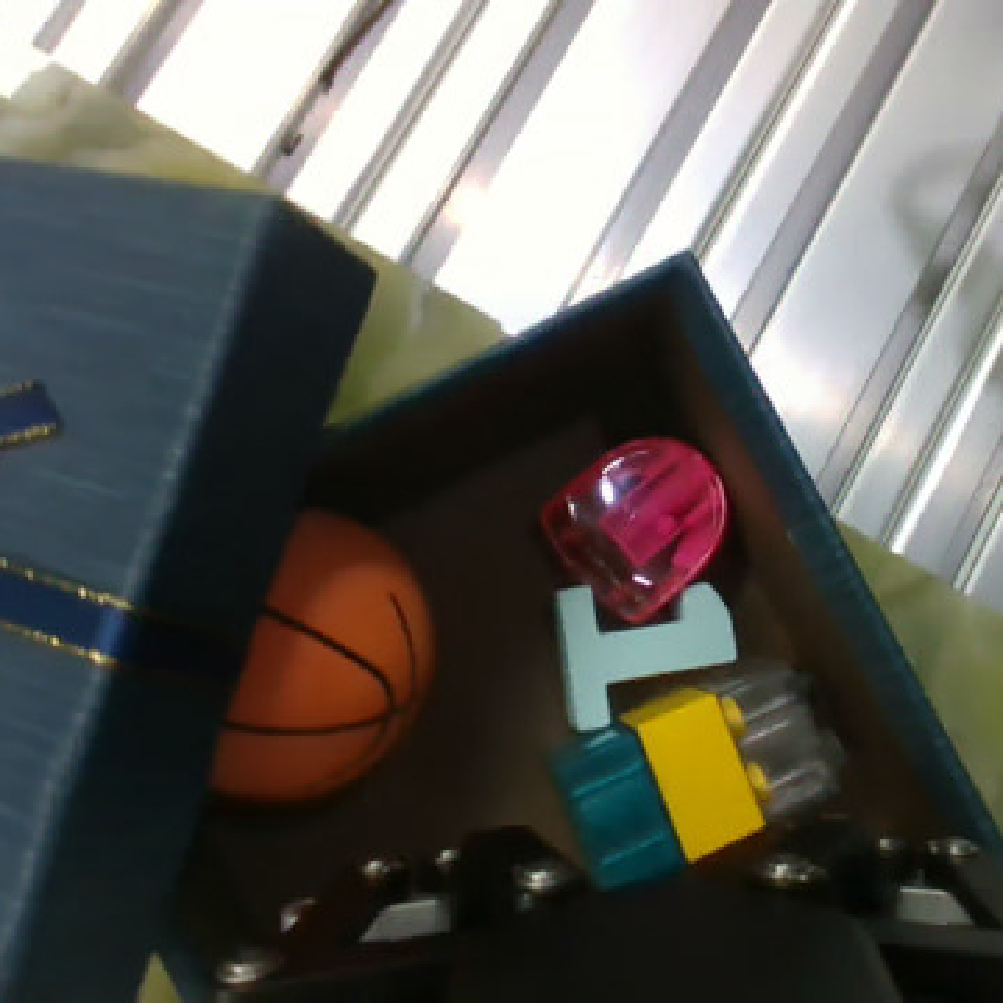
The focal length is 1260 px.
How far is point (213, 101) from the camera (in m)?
0.31
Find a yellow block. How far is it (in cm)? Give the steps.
Position in the image: (675, 722)
Opposite edges: (659, 787), (738, 750)
Span in the image = sqrt((738 - 659)**2 + (787 - 750)**2) = 87 px
Real span ~ 1.9 cm
Distance from the camera = focal length * real span / span in the image = 1260 * 1.9 / 87 = 27.5 cm
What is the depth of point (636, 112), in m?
0.33
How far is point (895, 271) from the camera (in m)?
0.34
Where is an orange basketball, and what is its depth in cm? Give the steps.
Position in the image: (335, 678)
Opposite edges: (294, 801), (381, 539)
Span in the image = sqrt((381 - 294)**2 + (801 - 539)**2) = 276 px
Real span ~ 5.4 cm
Distance from the camera = focal length * real span / span in the image = 1260 * 5.4 / 276 = 24.7 cm
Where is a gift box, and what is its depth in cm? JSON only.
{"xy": [71, 330], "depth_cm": 21.2}
